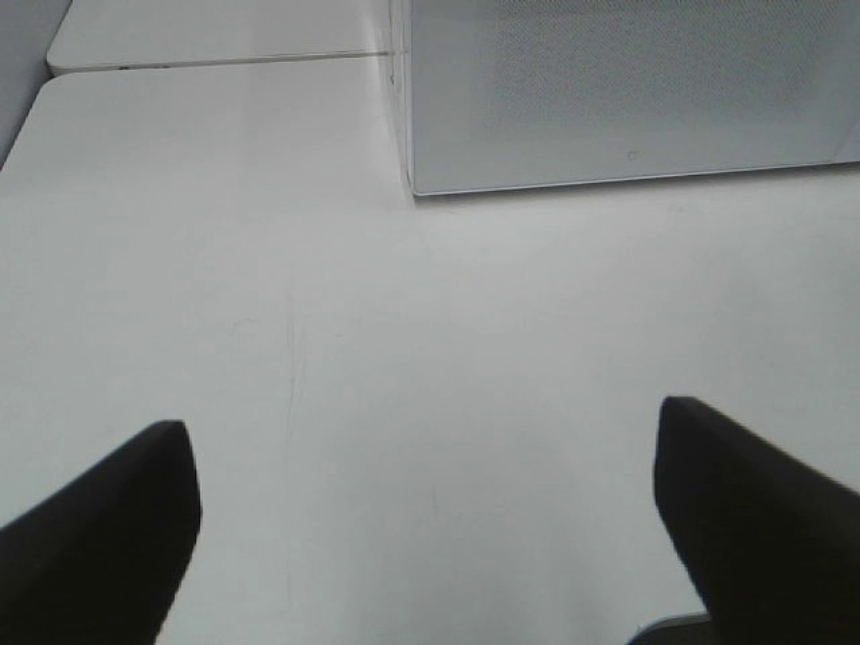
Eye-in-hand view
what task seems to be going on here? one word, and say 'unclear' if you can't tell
unclear
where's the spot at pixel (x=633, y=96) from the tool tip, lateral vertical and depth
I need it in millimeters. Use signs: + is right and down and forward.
155, -34, 400
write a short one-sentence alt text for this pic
two dark gripper fingers over a mostly bare white surface, with a grey panel at the top.
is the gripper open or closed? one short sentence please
the gripper is open, with its two dark fingers spread wide apart.
